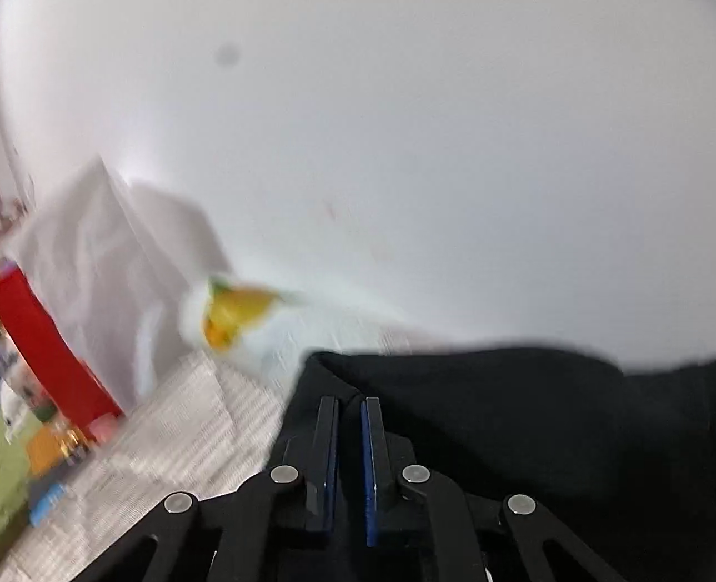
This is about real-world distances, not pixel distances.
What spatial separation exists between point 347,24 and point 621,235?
125 millimetres

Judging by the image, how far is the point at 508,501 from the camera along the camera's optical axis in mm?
63

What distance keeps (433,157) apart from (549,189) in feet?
0.144

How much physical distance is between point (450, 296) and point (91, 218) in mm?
257

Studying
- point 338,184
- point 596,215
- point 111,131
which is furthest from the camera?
point 111,131

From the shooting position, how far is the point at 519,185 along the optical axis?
4.21 inches

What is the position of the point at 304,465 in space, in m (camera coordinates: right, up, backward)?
(-0.014, -0.046, -0.082)

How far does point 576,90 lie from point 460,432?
0.417 ft

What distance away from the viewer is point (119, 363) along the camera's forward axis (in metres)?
0.255

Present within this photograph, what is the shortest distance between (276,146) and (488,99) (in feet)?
0.338

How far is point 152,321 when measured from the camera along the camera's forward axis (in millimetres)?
252

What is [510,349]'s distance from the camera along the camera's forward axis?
136 millimetres

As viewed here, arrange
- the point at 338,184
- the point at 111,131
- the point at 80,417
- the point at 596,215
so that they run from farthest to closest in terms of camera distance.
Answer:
the point at 80,417, the point at 111,131, the point at 338,184, the point at 596,215

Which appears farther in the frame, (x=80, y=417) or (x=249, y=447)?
(x=80, y=417)

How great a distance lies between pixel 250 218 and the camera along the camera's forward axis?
0.651 feet

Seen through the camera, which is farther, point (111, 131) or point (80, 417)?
point (80, 417)

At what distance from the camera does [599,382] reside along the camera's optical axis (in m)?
0.115

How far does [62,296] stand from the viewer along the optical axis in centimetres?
21.2

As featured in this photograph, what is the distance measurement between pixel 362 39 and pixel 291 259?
128mm

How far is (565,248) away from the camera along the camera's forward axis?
10.8 cm

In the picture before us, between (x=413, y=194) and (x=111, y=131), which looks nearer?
(x=413, y=194)

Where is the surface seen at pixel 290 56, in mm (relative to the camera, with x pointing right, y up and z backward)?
(-28, 103, -123)

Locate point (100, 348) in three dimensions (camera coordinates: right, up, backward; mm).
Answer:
(-234, -47, -244)
